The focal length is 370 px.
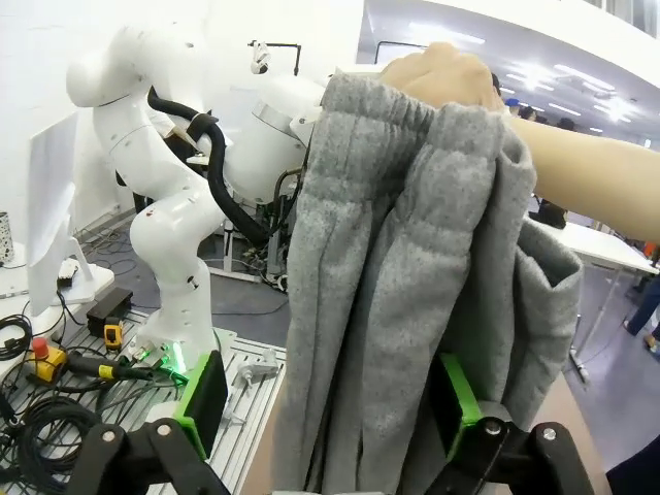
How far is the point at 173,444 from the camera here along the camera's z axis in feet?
0.28

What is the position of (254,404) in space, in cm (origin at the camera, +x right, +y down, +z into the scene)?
(-15.2, 29.4, 69.6)

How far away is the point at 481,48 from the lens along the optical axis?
436.7 centimetres

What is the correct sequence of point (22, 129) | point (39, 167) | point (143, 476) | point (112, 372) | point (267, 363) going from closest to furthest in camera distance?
1. point (143, 476)
2. point (39, 167)
3. point (112, 372)
4. point (267, 363)
5. point (22, 129)

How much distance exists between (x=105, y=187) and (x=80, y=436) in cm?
318.1

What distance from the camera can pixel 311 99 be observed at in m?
0.42

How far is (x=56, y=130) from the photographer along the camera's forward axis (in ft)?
2.05

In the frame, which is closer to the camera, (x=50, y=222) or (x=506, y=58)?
(x=50, y=222)

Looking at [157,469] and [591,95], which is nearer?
[157,469]

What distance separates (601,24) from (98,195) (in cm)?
555.2

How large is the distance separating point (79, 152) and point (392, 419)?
3.33 meters

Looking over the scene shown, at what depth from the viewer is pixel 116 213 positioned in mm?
3272

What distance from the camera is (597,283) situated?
3.48 m

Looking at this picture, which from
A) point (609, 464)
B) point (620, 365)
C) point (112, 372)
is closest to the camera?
point (112, 372)

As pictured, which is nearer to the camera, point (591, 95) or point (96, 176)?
point (96, 176)

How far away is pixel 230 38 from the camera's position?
3392 millimetres

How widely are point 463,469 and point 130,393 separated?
0.76 meters

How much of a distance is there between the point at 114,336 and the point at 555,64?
5.49 metres

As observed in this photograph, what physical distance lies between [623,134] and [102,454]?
758.4 centimetres

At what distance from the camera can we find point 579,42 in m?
2.95

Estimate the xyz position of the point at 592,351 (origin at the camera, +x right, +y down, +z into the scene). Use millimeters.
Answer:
(1968, 705, 2260)

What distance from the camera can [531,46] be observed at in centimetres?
359.9

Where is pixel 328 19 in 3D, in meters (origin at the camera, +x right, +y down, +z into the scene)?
(-0.020, -2.405, 3.245)
